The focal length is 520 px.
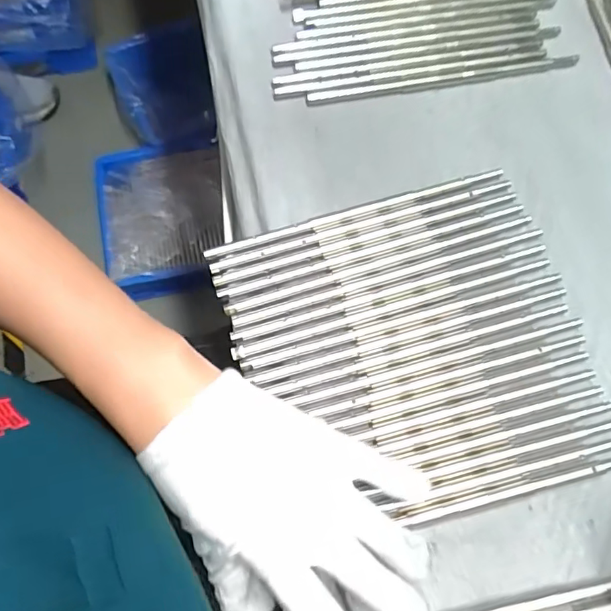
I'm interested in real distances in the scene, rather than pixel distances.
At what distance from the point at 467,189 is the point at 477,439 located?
0.17 metres

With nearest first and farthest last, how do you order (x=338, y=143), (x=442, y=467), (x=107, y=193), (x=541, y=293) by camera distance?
(x=442, y=467) < (x=541, y=293) < (x=338, y=143) < (x=107, y=193)

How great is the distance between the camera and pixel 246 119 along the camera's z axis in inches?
15.23

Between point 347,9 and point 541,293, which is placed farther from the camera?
point 347,9

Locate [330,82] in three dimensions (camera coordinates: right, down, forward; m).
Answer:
(0.019, -0.167, 0.389)

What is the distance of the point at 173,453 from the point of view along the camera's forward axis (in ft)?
0.79

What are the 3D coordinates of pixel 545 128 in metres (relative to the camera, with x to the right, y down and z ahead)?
(0.175, -0.129, 0.381)

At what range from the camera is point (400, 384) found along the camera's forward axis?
0.32 metres

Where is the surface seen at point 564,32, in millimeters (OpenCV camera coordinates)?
(202, -213, 407)

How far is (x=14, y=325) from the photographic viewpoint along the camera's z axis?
258 millimetres

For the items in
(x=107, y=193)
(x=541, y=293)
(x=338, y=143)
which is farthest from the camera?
(x=107, y=193)

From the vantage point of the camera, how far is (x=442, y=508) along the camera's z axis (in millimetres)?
292

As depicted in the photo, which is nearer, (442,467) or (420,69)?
(442,467)

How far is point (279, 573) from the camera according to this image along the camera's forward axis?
0.25m

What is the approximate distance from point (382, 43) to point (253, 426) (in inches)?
12.03

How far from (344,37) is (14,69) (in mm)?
1052

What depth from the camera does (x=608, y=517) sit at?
0.30 m

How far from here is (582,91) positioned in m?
0.39

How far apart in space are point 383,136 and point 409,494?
9.55 inches

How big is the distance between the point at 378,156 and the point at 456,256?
91mm

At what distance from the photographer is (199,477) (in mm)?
244

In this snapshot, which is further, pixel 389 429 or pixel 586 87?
pixel 586 87

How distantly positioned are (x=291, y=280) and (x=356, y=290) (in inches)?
1.67
